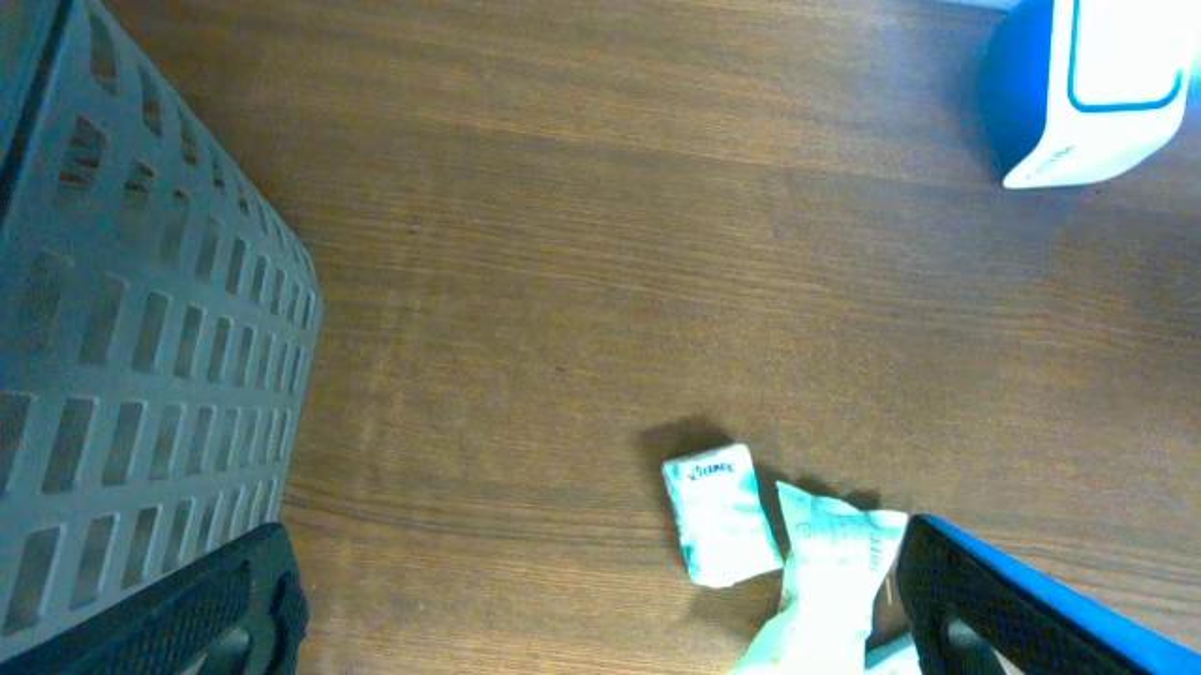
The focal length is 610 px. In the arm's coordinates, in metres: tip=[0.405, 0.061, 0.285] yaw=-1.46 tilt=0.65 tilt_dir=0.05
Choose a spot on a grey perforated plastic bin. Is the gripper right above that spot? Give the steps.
Grey perforated plastic bin: at (160, 297)
Spot straight below the gripper: (581, 481)
Offset right in the image ≈ -0.151 m
Offset up in the image ≈ 0.069 m
Image right, in the arm's axes = (cos(yaw), sin(yaw)) = (cos(-1.46), sin(-1.46)) = (0.111, -0.994)
Image up, in the arm's axes = (-sin(yaw), cos(yaw)) = (0.994, 0.111)
Move = offset right × image right + offset up × image up = -0.151 × (0.111, -0.994) + 0.069 × (0.994, 0.111) = (0.052, 0.158) m
New position = tip + move = (0.405, 0.061) + (0.052, 0.158) = (0.457, 0.219) m
Length of the move = √(0.052² + 0.158²) = 0.166 m
Lined up (within 0.02 m)? 0.166 ≥ 0.02, so no
